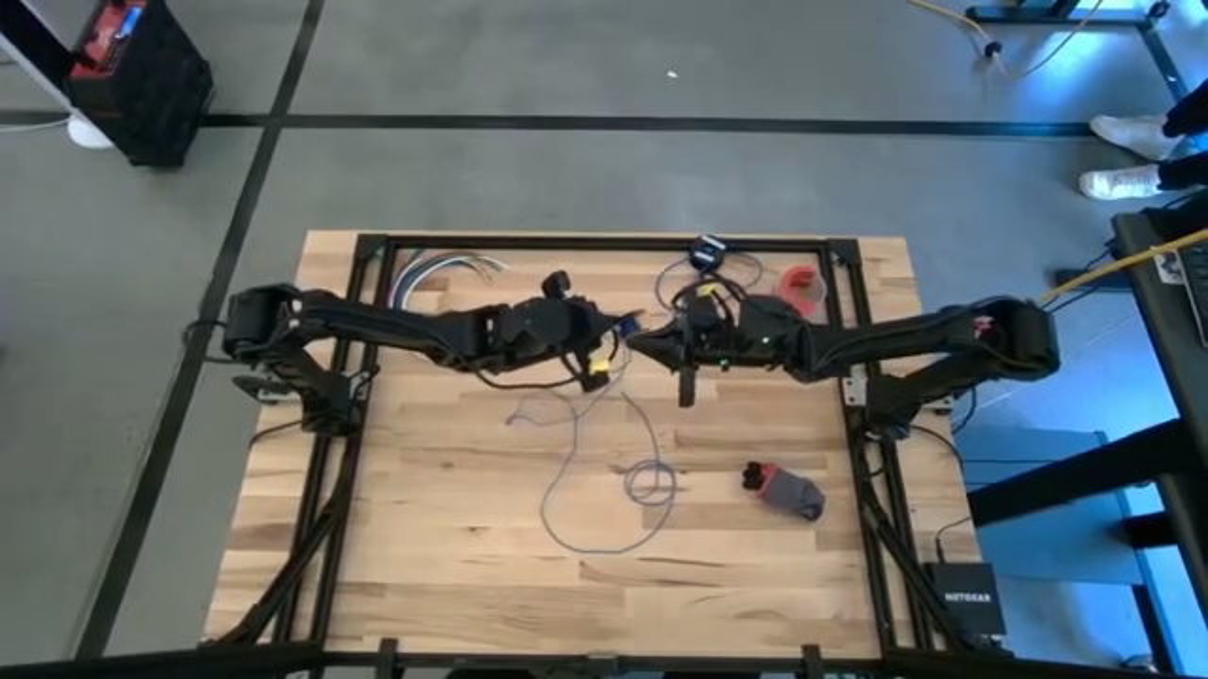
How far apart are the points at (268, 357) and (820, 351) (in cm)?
68.7
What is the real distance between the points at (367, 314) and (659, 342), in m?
0.387
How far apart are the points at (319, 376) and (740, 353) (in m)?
0.602
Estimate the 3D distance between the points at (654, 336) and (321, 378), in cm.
48.8
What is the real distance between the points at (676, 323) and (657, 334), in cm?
3.2
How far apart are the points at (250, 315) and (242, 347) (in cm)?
3.8
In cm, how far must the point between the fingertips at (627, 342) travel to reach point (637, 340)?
1.6
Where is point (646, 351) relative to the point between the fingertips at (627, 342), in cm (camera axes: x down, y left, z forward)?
1.4, -2.7, -0.7
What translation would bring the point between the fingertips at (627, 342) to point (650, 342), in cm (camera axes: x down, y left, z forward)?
0.0, -3.2, -1.7
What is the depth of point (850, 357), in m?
0.785
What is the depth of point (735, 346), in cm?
82.8
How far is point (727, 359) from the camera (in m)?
0.836
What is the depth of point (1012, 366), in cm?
69.0
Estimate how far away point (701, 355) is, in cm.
83.7
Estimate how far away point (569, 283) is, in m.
0.879
